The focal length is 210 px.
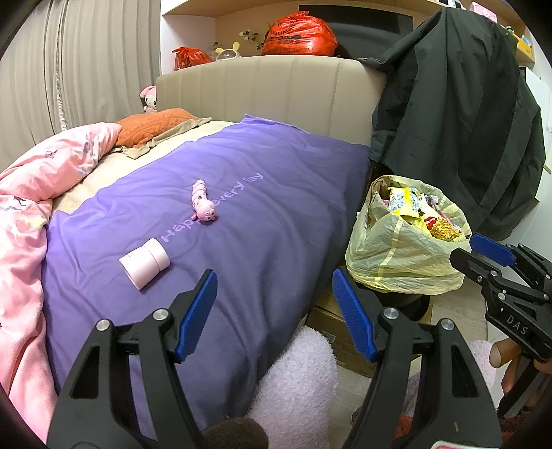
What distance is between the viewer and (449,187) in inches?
17.49

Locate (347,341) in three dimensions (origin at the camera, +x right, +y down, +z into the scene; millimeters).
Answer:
(190, 311, 456)

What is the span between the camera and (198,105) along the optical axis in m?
1.020

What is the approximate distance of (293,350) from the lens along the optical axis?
24.6cm

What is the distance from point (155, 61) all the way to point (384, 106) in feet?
7.286

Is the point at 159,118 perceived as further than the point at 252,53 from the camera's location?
No

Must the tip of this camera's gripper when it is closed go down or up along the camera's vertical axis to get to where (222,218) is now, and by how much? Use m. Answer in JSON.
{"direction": "up", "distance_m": 0.038}

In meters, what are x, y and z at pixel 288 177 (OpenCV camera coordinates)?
(0.035, -0.099, 0.480)

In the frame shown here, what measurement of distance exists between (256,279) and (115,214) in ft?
1.190

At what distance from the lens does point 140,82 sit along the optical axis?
1.490 meters

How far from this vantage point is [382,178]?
377 mm

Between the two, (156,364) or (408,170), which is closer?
(156,364)

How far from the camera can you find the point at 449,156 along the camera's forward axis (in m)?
0.431

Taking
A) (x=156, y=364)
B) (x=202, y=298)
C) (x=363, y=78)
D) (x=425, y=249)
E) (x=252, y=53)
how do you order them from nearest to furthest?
1. (x=156, y=364)
2. (x=202, y=298)
3. (x=425, y=249)
4. (x=363, y=78)
5. (x=252, y=53)

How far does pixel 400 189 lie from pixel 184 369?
0.446 meters

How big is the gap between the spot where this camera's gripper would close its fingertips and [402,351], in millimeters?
91

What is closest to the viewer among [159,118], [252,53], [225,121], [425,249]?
[425,249]

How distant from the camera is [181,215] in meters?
0.380

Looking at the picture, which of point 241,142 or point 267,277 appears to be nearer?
point 267,277

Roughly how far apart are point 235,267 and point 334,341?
0.394 metres

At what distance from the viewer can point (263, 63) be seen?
73.2 centimetres

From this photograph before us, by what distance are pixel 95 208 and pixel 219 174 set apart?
0.356 meters

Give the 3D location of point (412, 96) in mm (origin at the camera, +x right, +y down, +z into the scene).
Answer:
(409, -367, 441)

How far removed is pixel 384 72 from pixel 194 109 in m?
1.002

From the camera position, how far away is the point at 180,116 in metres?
0.847

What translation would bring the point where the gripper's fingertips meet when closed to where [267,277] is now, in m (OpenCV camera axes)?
(-0.008, 0.041, 0.144)

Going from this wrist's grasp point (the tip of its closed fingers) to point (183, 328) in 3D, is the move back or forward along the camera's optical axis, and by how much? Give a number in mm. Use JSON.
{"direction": "back", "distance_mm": 64}
